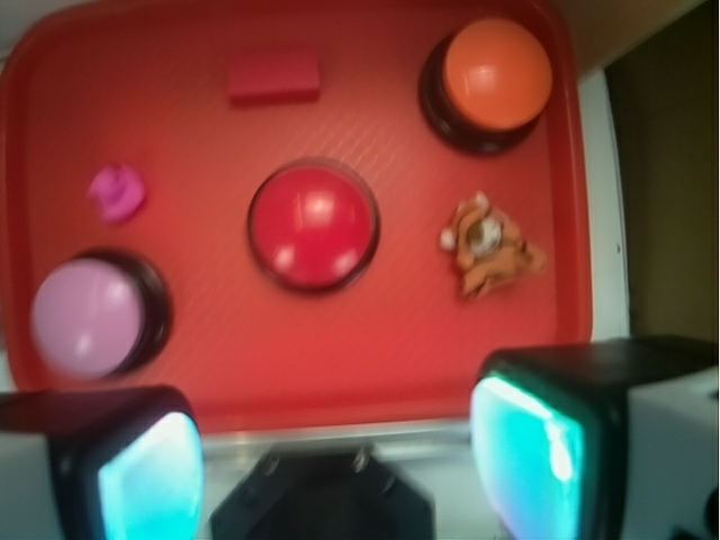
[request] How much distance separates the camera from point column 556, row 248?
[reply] 25.5 cm
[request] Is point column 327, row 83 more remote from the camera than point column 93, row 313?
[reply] Yes
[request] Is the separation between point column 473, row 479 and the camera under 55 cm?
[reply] Yes
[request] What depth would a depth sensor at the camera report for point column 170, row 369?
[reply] 24.7 cm
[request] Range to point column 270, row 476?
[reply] 23.0 cm
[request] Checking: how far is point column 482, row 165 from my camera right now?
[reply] 25.4 cm
